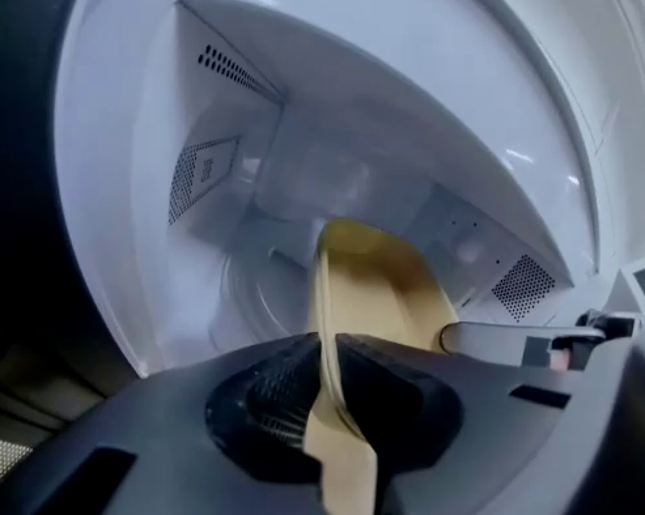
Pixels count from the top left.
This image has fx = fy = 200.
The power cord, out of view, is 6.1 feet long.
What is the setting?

Inside what looks like a microwave

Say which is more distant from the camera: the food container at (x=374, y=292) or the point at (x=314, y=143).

the point at (x=314, y=143)

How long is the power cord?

The power cord is 6.1 feet long.

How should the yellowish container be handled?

Grip it firmly by its edge and keep it level so nothing inside can spill.

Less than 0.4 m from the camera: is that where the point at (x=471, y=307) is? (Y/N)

Y

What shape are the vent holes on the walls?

Small and round

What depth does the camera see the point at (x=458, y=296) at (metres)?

0.230 m

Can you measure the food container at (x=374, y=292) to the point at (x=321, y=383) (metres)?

0.099 m

